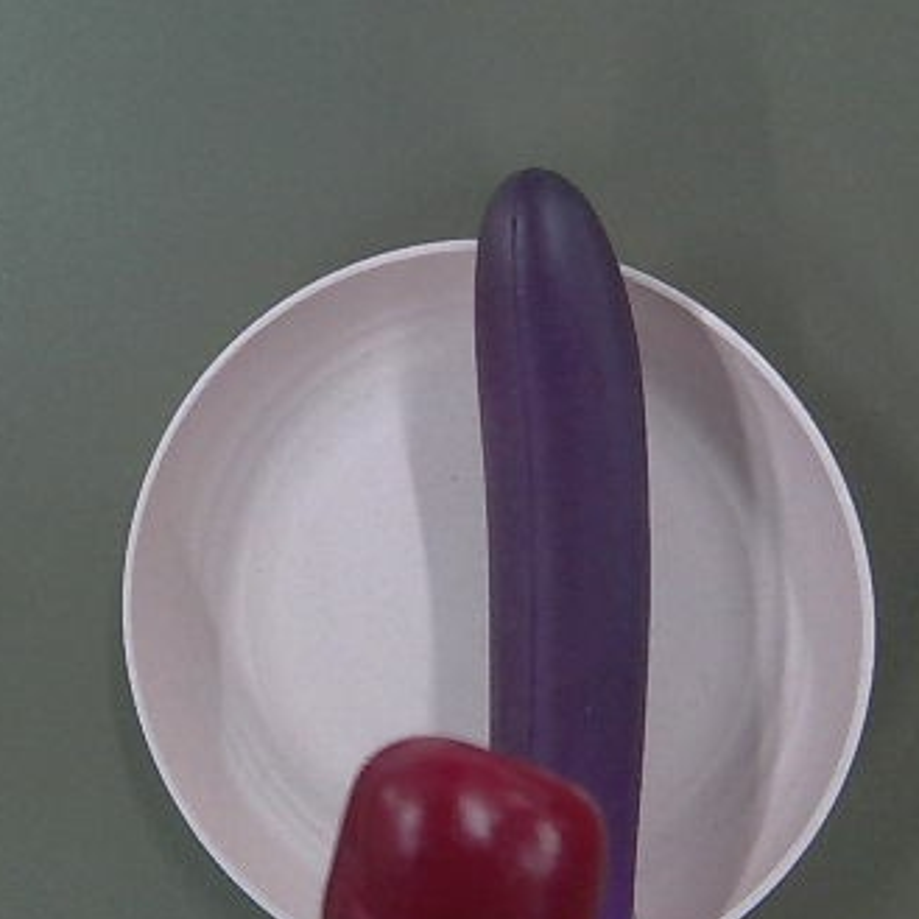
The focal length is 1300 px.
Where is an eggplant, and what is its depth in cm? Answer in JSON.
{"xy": [560, 372], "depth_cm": 30.2}
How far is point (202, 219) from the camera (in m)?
0.386
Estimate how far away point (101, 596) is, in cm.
40.0
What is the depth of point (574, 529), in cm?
30.5
